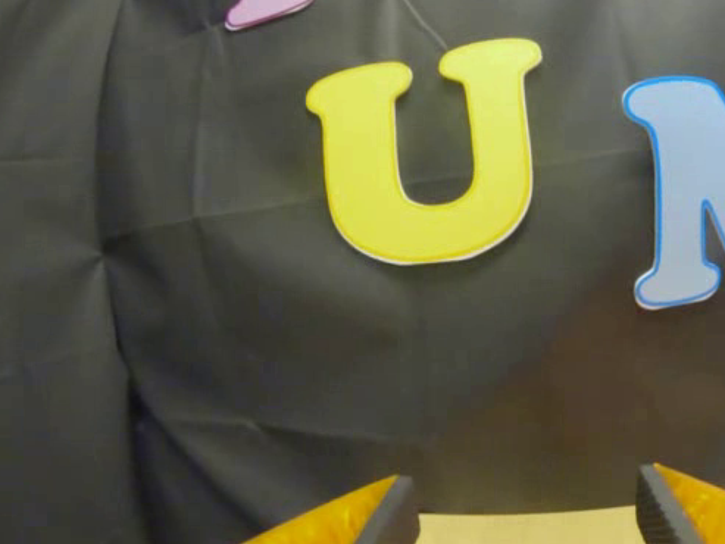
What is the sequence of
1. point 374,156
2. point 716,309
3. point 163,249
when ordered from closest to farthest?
point 716,309 < point 374,156 < point 163,249

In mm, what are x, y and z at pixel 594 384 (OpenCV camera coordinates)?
(307, 179, 565)

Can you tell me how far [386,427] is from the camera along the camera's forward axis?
0.669 meters

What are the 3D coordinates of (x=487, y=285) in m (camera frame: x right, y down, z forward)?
(0.166, 0.021, 0.611)

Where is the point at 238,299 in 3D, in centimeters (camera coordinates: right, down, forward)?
(-20.1, 4.8, 73.9)

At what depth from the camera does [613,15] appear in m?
0.500

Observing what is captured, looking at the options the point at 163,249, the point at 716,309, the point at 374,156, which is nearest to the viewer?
the point at 716,309

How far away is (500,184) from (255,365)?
48.8cm

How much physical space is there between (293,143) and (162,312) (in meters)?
0.401

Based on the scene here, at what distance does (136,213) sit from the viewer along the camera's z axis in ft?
2.678

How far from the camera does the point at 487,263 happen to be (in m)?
0.611

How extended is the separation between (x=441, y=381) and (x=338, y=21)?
26.23 inches

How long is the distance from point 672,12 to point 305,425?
89.1cm

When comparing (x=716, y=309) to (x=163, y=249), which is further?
(x=163, y=249)

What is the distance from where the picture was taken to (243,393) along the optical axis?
74.7 centimetres

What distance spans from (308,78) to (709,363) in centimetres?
78.3

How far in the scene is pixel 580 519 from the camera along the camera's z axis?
57.6 cm

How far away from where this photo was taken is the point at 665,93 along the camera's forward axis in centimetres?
47.1

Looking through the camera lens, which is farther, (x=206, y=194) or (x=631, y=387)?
(x=206, y=194)

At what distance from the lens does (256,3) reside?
0.743 metres

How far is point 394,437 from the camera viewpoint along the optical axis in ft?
2.186

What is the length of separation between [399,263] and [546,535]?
20.04 inches

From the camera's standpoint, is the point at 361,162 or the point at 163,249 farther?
the point at 163,249
